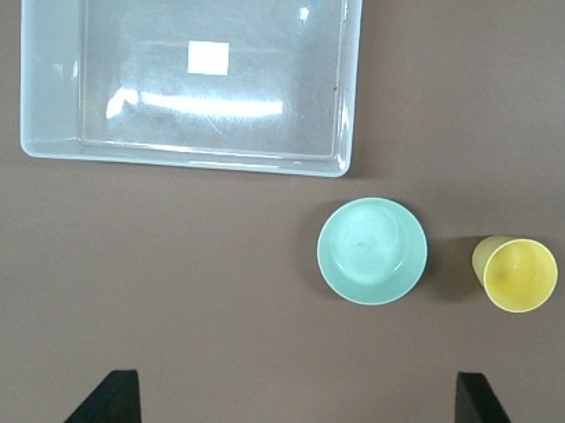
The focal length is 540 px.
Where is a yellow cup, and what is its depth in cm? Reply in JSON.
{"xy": [515, 268], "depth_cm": 62.0}
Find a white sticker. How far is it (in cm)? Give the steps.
Location: (208, 57)
Endpoints: (189, 56), (228, 59)
Apparent size = sqrt((228 - 189)^2 + (59 - 56)^2) = 39 px
True size ≈ 4.4 cm
Depth = focal length * true size / apparent size = 540 * 4.4 / 39 = 60.9 cm
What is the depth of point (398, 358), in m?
0.646
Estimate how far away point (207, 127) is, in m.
0.612
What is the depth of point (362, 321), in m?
0.641
